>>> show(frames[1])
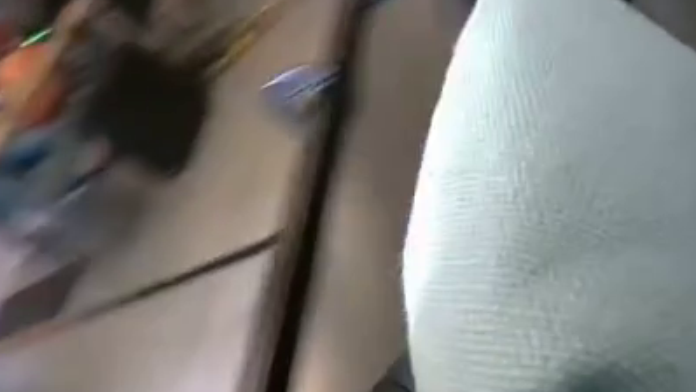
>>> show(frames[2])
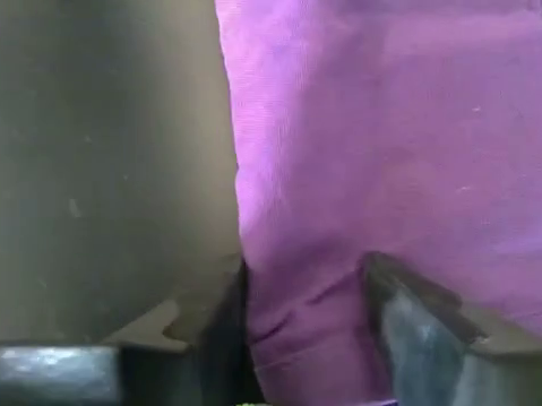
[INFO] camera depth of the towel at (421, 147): 0.3 ft
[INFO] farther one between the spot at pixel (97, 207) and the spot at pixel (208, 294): the spot at pixel (97, 207)
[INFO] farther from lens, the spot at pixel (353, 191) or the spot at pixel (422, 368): the spot at pixel (353, 191)
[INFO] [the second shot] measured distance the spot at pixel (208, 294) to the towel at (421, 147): 0.2 ft
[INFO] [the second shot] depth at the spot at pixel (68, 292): 0.3 ft
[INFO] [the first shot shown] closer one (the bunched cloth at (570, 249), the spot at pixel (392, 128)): the bunched cloth at (570, 249)
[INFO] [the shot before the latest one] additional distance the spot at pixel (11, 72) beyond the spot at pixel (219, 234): 3.1 ft
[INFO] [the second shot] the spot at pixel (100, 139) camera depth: 0.4 ft
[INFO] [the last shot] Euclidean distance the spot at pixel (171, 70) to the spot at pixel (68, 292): 0.2 ft
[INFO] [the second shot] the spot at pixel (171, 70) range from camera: 0.4 ft
